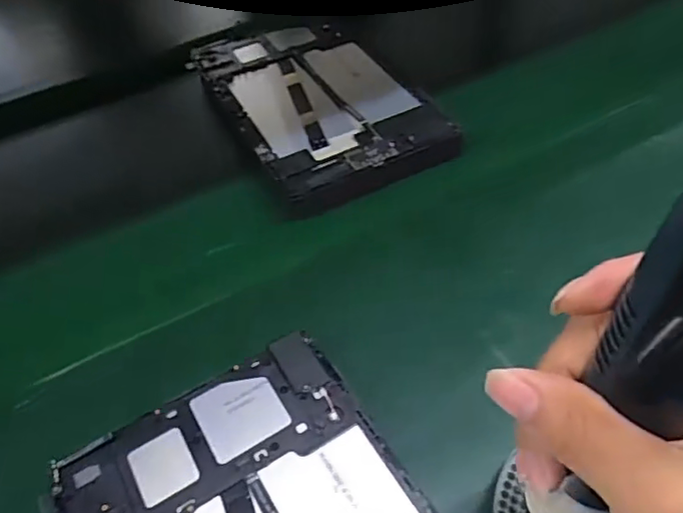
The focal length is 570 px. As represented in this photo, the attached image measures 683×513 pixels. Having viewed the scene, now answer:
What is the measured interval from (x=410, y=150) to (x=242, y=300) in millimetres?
174

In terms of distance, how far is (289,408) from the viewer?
30.4 centimetres

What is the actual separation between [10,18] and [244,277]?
3.053ft

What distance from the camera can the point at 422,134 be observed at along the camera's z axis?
0.448 m

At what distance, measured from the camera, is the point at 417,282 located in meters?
0.375

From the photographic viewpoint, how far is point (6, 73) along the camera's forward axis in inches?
41.17

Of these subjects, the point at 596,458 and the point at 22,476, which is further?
the point at 22,476

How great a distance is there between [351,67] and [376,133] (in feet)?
0.349

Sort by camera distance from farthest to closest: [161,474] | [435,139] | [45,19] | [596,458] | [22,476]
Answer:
[45,19]
[435,139]
[22,476]
[161,474]
[596,458]

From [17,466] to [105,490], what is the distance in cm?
8.3

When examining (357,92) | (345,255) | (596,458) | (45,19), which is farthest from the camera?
(45,19)

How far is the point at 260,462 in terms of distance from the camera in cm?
28.5

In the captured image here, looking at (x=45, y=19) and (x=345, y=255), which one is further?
(x=45, y=19)

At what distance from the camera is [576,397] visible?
0.561 ft

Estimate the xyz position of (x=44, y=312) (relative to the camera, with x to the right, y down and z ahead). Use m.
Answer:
(-0.190, 0.036, 0.368)

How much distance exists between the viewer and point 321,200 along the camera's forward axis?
43.5 cm

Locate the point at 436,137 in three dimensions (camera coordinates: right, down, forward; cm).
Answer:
(7.4, -9.2, 44.7)

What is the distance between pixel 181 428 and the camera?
11.72 inches

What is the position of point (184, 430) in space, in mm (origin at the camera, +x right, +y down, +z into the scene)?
(-81, 90, 297)

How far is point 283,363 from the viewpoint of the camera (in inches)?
12.49

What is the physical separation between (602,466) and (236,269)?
28.5cm

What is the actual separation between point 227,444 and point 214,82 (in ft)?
1.139
